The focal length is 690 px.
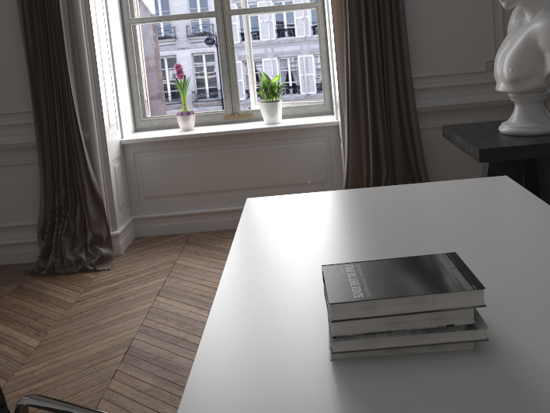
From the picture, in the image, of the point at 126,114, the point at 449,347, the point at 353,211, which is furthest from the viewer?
the point at 126,114

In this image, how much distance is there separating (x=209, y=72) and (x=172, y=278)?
13.8ft

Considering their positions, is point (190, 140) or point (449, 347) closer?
point (449, 347)

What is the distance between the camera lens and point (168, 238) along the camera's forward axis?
4.76 meters

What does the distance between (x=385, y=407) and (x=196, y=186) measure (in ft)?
12.5

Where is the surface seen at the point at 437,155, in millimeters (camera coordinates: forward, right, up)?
(4297, 1028, 321)

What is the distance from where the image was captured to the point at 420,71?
4177mm

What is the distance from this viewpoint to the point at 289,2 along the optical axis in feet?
24.6

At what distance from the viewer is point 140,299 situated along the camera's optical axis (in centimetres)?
369

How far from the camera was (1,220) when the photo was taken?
14.8 feet

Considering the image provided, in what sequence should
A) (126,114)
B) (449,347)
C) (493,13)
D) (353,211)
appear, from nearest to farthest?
(449,347)
(353,211)
(493,13)
(126,114)

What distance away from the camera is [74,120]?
13.9 feet

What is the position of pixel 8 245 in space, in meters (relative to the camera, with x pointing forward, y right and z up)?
(4.51, -1.69, -0.24)

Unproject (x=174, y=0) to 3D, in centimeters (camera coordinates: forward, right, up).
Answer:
(748, -113, 229)

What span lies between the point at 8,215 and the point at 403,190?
3.07 m

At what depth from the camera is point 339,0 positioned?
157 inches

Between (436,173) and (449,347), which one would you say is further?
(436,173)

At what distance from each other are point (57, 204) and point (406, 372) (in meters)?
3.58

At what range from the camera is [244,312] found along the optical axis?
4.68 feet

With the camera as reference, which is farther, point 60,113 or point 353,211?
point 60,113

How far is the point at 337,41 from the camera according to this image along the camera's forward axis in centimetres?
405

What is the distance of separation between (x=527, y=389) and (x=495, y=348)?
0.43 feet

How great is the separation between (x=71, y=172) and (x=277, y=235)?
2691 millimetres
